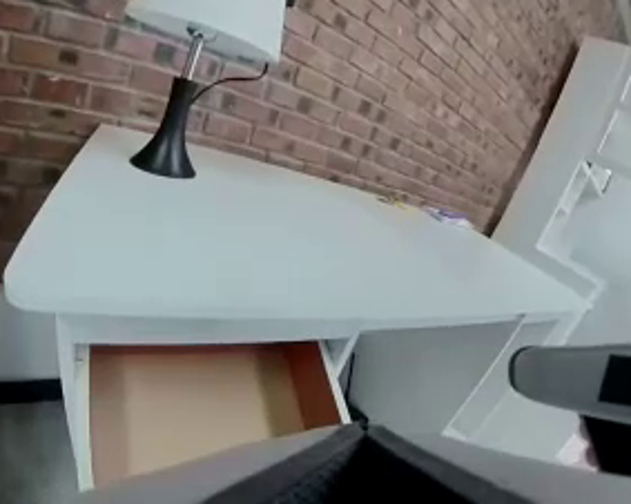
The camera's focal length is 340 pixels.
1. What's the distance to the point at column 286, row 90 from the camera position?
Roughly 799 mm
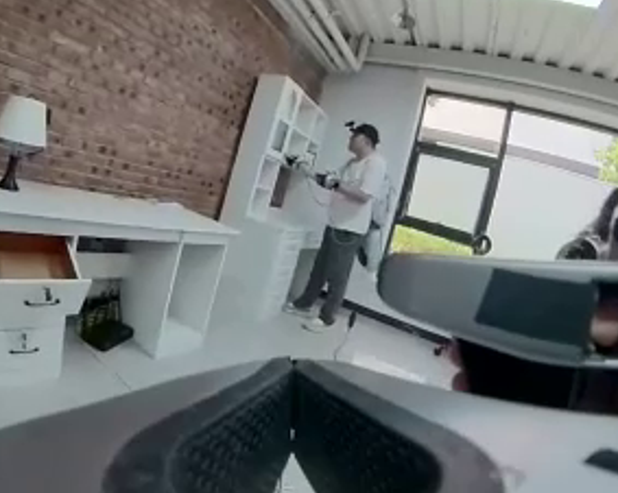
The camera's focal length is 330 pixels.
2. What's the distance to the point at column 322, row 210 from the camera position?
Roughly 3348 mm
